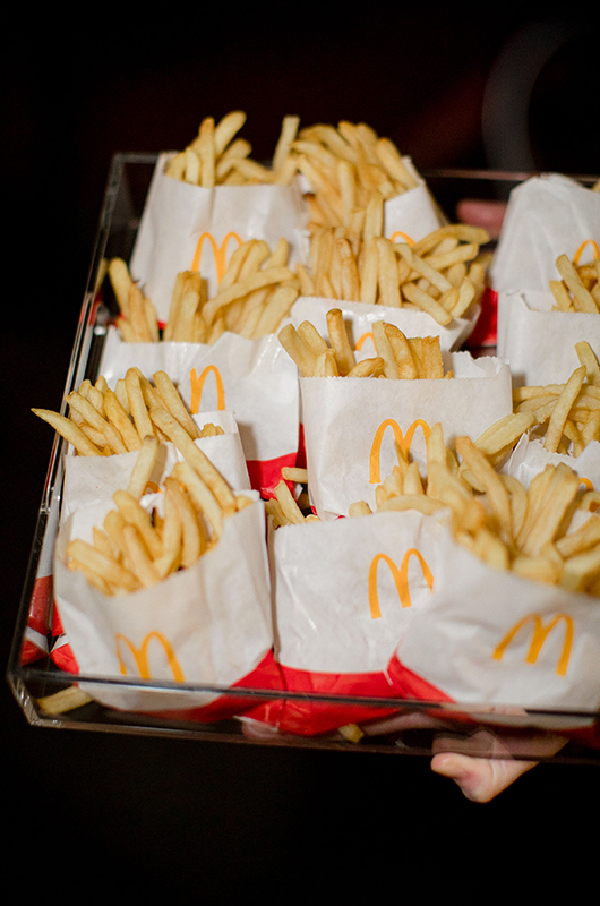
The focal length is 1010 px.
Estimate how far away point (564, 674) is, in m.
0.485
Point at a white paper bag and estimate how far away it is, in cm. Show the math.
Location: (344, 614)
Opposite edges: (299, 732), (383, 514)
Size in the image = √((383 − 299)² + (732 − 514)²) = 234 px
Real size ≈ 11.9 cm
Distance from the camera = focal length × real size / size in the image = 1010 × 11.9 / 234 = 51.4 cm
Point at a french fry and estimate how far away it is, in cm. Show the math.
Location: (195, 458)
Opposite edges: (155, 407), (234, 511)
Size in the image = √((234 − 155)² + (511 − 407)²) = 131 px
Real size ≈ 6.6 cm
Distance from the camera = focal length × real size / size in the image = 1010 × 6.6 / 131 = 50.9 cm
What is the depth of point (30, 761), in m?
0.664
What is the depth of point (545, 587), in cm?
45.4
